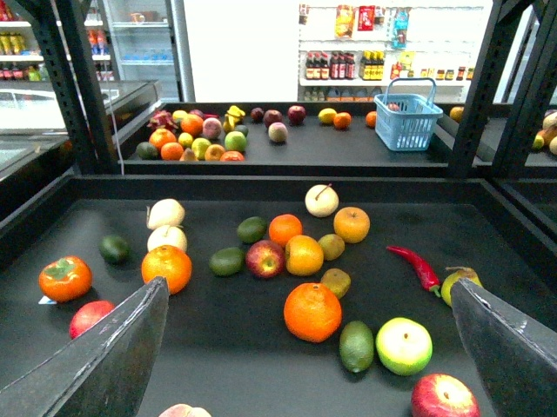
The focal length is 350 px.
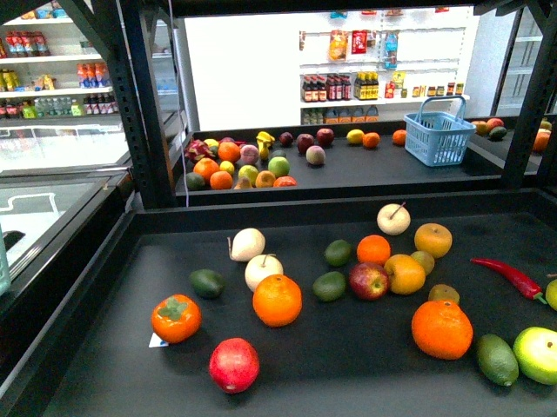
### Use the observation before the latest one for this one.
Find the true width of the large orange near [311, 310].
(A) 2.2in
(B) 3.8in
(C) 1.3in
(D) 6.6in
(B) 3.8in

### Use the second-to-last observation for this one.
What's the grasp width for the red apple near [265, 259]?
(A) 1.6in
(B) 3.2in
(B) 3.2in

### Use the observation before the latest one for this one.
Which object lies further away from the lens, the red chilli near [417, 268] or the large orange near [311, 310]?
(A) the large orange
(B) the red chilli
(B) the red chilli

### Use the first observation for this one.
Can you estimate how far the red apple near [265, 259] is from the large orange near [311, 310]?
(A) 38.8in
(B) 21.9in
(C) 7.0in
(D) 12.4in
(C) 7.0in

